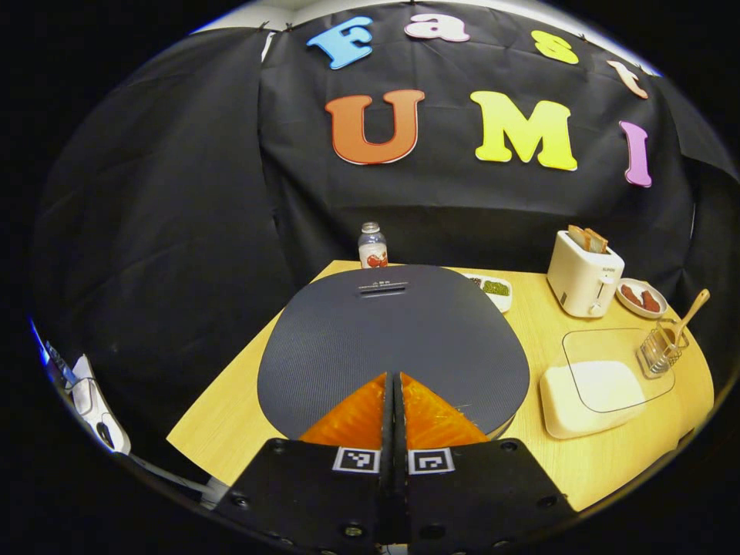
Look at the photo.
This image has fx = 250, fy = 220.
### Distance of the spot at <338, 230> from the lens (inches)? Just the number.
33.7

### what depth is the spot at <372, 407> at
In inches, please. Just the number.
4.0

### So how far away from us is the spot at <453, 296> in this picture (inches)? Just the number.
7.4

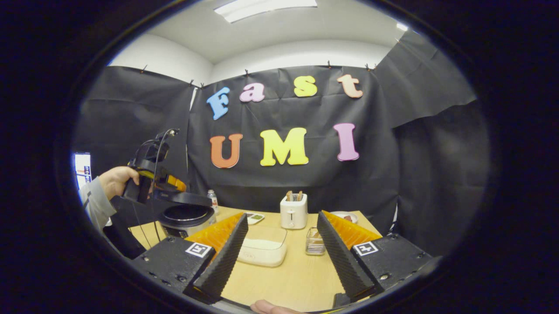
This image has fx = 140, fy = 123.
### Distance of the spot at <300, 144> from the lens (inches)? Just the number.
41.4

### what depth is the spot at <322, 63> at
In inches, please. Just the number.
43.8

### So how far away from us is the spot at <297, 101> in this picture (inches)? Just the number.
42.0

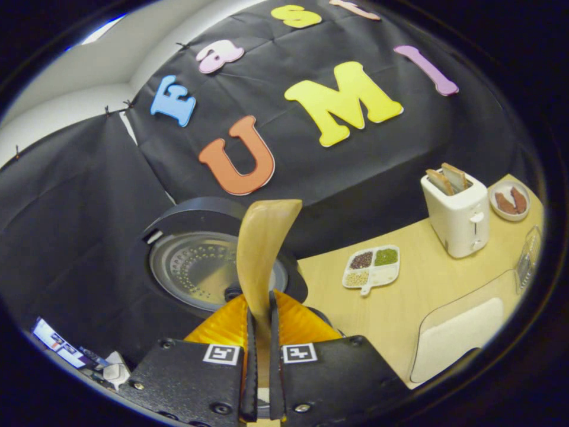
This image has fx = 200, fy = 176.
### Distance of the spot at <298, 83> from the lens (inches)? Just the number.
22.4

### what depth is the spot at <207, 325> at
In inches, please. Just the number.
3.2

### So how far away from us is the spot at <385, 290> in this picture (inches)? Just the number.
15.8

